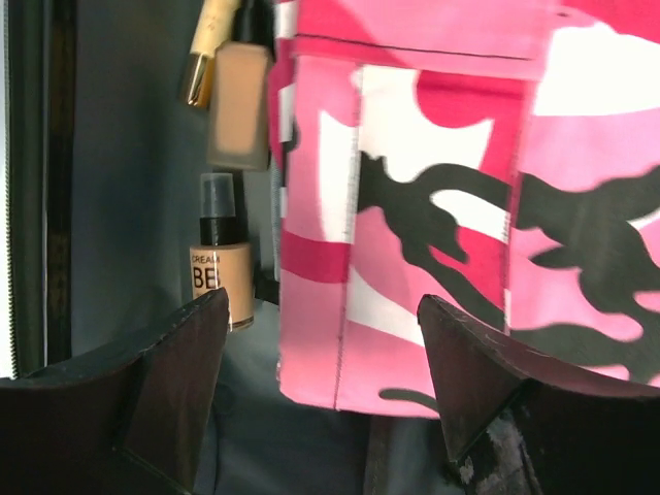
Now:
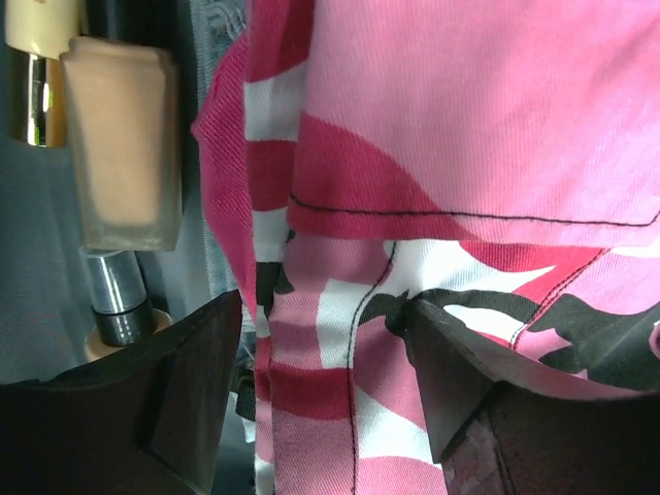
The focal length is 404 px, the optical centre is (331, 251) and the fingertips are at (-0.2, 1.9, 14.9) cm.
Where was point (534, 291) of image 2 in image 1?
[496, 167]
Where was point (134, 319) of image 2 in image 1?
[224, 226]
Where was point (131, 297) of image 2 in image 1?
[224, 209]
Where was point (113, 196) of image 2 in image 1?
[229, 131]
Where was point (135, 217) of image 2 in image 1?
[239, 146]
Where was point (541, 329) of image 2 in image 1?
[528, 227]
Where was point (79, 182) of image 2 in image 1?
[211, 122]
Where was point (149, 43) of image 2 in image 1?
[260, 43]
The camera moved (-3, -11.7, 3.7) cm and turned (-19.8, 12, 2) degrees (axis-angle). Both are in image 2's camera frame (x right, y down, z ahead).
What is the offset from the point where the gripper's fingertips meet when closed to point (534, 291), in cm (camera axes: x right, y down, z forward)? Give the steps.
Same point in image 1: (496, 167)
Lens distortion: small
With the camera's turn undone = (496, 167) rotated by (19.8, -12, -2) degrees = (414, 9)
Disparity in y = 9 − 291 = -282 px
Pixels from centre = 9 − 251 = -242 px
Depth = (focal length × move down − pixels from centre × move ahead) ÷ disparity = (404 × (-11.7) − (-242) × 3.7) ÷ (-282) = (-4726.8 − (-895.4)) ÷ (-282) = -3831.4 ÷ (-282) = 13.6 cm
Right of the camera = (x − centre x) × depth ÷ focal length = (534 − 331) × 13.6 ÷ 404 = 6.8 cm
Down from the camera = (y − centre y) × depth ÷ focal length = (291 − 251) × 13.6 ÷ 404 = 1.3 cm
Offset = (right, down, depth) − fingertips = (6.8, 1.3, 13.6) − (-0.2, 1.9, 14.9) = (7.0, -0.6, -1.3) cm
Between the fingers? no
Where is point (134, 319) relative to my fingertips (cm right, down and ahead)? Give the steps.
Same point in image 1: (224, 226)
Lens distortion: small
With the camera's turn undone = (224, 226) rotated by (19.8, -12, -2) degrees = (107, 73)
Disparity in y = 73 − 319 = -246 px
Pixels from centre = 73 − 251 = -178 px
Depth = (focal length × move down − pixels from centre × move ahead) ÷ disparity = (404 × (-11.7) − (-178) × 3.7) ÷ (-246) = (-4726.8 − (-658.6)) ÷ (-246) = -4068.2 ÷ (-246) = 16.5 cm
Right of the camera = (x − centre x) × depth ÷ focal length = (134 − 331) × 16.5 ÷ 404 = -8.0 cm
Down from the camera = (y − centre y) × depth ÷ focal length = (319 − 251) × 16.5 ÷ 404 = 2.8 cm
Offset = (right, down, depth) − fingertips = (-8.0, 2.8, 16.5) − (-0.2, 1.9, 14.9) = (-7.8, 0.9, 1.6) cm
Between the fingers? no
